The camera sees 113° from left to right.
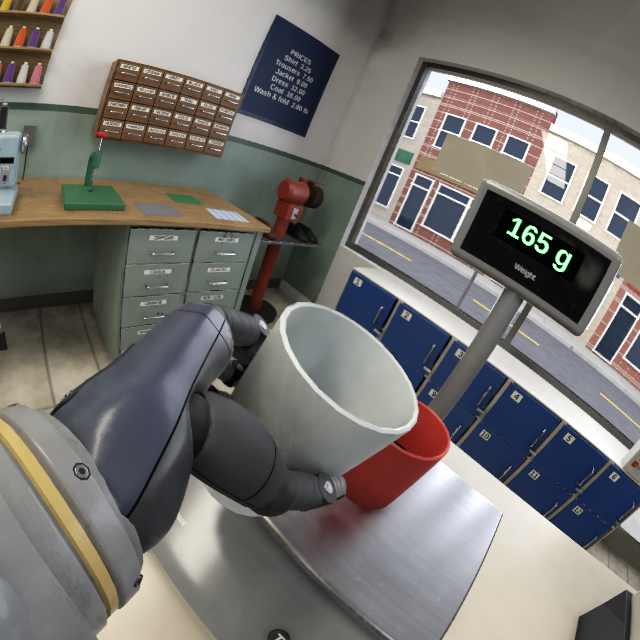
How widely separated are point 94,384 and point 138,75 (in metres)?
1.869

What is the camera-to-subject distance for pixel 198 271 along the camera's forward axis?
154.4 cm

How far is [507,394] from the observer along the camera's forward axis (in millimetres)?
1515

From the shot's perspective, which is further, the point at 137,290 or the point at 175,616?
the point at 137,290

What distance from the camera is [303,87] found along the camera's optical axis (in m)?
2.033

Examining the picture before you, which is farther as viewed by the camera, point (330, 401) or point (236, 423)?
point (330, 401)

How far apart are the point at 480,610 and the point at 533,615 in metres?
0.112

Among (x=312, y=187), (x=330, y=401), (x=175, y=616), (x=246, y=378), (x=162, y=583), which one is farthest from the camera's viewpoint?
(x=312, y=187)

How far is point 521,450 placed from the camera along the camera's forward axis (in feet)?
4.810

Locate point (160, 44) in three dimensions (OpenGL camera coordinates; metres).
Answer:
(-0.913, 1.577, -1.214)

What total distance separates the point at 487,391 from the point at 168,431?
178.4 cm

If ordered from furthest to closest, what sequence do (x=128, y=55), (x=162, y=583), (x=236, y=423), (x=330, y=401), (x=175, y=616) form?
1. (x=128, y=55)
2. (x=162, y=583)
3. (x=175, y=616)
4. (x=330, y=401)
5. (x=236, y=423)

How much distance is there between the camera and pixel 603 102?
1.162 metres

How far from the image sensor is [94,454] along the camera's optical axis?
56 mm

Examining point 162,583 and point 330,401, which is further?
point 162,583

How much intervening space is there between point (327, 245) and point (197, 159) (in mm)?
1336

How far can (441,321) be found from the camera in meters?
1.845

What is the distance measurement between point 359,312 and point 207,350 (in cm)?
200.9

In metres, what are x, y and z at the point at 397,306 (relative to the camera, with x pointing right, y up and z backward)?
(0.471, 0.082, -1.929)

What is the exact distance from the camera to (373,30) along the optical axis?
2.019 m

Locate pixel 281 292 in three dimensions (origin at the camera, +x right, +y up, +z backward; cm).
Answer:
(-37.9, 27.1, -316.5)

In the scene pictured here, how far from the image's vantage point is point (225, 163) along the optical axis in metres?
2.051

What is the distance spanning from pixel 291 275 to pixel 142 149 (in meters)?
1.839
